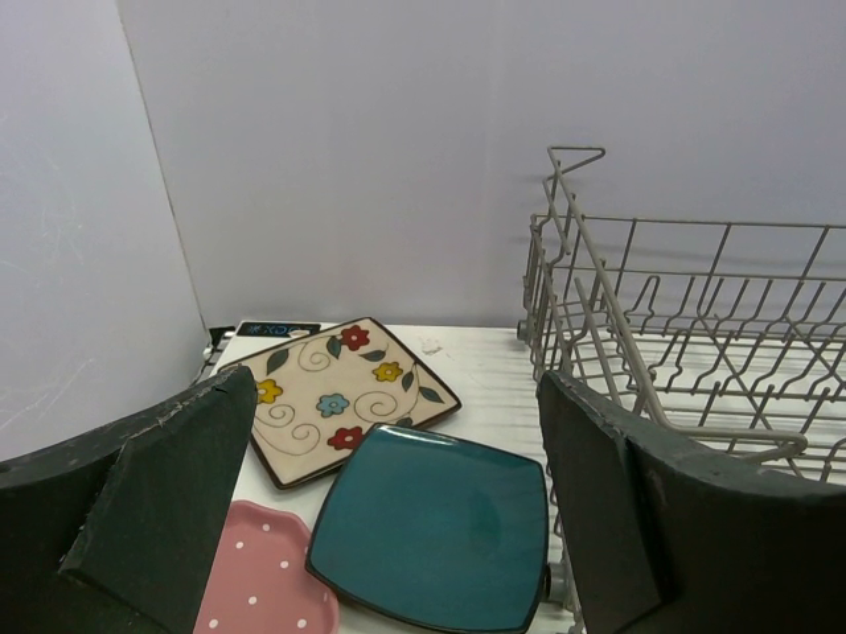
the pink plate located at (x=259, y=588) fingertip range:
0.331 m.
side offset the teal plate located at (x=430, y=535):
0.019 m right.
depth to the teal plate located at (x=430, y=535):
0.426 m.
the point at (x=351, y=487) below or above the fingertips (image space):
Below.
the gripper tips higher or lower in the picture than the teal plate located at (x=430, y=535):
Higher.
